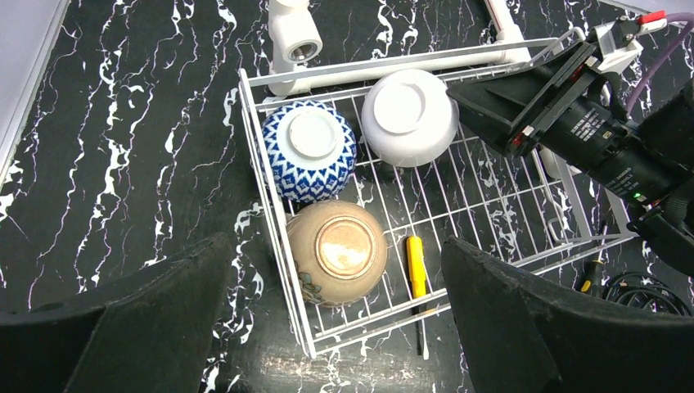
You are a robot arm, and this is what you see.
> At what distance from the camera does the surface at (345, 138) appear?
36.8 cm.
> The surface at (488, 142) is how far from the camera?
39.7 cm.
> For this photo, is the surface at (58, 245) or the surface at (226, 25) closer to the camera?
The surface at (58, 245).
> how far past the surface at (677, 330) is the surface at (297, 72), depth-wise
30.6 cm.
> How far is the surface at (308, 209) from where the picture was taken?
35.1 cm.
> Estimate the true distance between the surface at (58, 245) and the surface at (488, 142).
47.8 cm.
